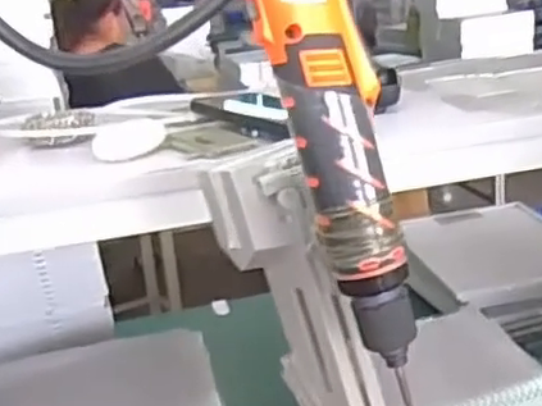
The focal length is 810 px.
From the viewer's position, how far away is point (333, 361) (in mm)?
423

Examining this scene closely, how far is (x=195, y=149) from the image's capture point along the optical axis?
0.631 meters

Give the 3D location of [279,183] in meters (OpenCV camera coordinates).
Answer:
(0.005, -0.009, 0.397)

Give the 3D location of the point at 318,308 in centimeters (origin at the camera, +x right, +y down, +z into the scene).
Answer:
(2.6, 5.5, 41.9)

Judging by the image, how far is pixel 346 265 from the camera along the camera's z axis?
1.165 ft

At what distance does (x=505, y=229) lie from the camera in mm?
1380

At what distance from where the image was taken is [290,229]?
1.327 ft

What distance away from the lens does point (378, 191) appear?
35.8cm

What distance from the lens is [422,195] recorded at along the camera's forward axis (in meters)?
2.889

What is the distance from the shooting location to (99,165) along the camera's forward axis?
0.646m

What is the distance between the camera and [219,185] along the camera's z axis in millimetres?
419

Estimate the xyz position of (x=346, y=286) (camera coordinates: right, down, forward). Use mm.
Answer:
(35, 38, 365)

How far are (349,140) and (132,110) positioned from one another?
450 mm
